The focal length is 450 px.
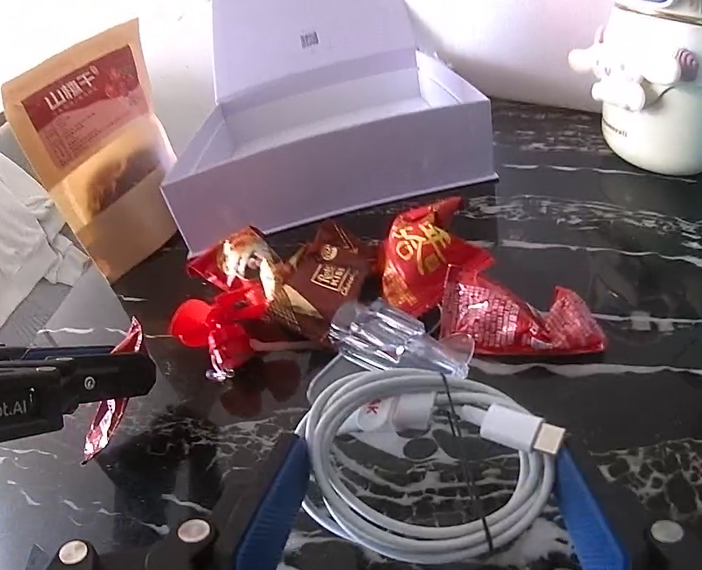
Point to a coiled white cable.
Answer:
(424, 474)

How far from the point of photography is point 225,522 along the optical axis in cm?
7.7

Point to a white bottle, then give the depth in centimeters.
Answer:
[663, 90], 20.8 centimeters

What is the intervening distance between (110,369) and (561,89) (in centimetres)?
41.7

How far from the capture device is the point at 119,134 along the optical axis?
0.293 metres

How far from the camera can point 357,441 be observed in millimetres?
163

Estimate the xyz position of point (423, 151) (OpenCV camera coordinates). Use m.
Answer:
(0.044, -0.086, 0.275)

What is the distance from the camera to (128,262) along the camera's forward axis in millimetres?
320

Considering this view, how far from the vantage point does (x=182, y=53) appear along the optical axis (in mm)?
741

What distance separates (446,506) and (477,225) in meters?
0.167

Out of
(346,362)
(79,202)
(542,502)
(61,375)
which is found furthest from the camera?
(79,202)

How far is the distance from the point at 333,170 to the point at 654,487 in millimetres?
245

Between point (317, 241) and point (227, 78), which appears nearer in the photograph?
point (317, 241)

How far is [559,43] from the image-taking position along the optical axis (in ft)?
1.110

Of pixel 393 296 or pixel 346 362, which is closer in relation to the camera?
pixel 346 362

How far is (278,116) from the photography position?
459 millimetres

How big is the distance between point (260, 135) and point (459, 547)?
1.500 feet

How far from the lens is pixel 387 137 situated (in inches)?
10.54

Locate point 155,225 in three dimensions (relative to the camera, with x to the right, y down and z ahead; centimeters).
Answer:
(-15.5, -4.8, 32.5)
